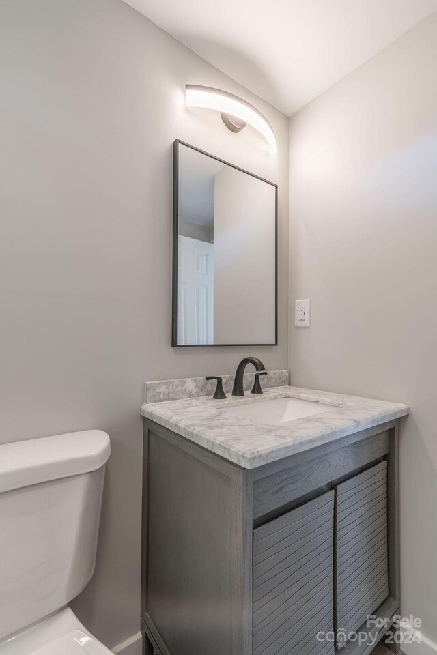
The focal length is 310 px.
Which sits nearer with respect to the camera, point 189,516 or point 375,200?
point 189,516

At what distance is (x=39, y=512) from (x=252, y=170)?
5.05ft

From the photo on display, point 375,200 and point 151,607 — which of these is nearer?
point 151,607

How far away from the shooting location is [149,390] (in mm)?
1126

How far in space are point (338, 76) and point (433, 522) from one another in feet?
6.19

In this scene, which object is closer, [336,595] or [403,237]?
[336,595]

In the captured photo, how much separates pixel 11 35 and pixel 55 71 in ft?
0.41

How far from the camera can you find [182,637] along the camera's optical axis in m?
0.92

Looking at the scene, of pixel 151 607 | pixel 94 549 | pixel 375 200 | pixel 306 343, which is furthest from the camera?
pixel 306 343

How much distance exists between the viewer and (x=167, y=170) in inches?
47.3

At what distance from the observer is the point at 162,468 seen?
40.2 inches

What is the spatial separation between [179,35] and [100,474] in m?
1.62

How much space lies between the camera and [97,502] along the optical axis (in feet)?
2.88

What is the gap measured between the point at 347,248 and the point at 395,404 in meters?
0.69

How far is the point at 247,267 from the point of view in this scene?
146 centimetres

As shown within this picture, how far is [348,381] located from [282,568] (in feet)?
2.66

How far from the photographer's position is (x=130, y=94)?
111 cm

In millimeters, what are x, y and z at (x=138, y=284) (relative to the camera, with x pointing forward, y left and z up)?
(1123, 291, 159)

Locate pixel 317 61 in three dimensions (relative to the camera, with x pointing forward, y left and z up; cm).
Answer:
(133, -43, 116)

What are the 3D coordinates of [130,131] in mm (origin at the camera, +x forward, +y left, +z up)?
(1108, 319, 709)

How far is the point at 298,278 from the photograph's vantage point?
1597 mm

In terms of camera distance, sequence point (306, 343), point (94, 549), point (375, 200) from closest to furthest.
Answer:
point (94, 549) < point (375, 200) < point (306, 343)

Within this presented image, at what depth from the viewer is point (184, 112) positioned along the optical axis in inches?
49.1
